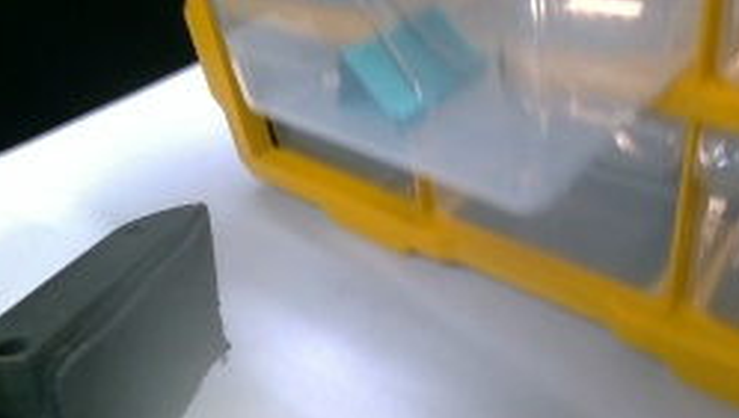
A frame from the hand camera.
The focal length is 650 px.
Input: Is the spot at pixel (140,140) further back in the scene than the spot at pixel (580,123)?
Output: Yes
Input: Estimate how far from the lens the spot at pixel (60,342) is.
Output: 6.6 centimeters
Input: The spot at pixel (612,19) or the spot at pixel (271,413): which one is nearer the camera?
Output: The spot at pixel (612,19)
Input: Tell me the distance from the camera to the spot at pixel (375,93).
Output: 16.3 centimeters
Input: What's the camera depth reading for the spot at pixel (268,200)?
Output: 38.8 centimeters
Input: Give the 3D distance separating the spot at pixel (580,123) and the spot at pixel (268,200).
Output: 26.4 centimeters
